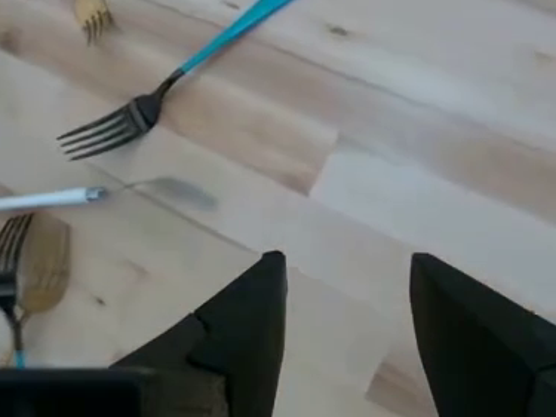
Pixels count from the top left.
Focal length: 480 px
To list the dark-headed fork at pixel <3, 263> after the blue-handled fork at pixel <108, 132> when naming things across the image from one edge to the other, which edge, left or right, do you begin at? Right.
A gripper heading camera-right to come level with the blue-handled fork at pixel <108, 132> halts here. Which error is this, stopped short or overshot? Overshot.
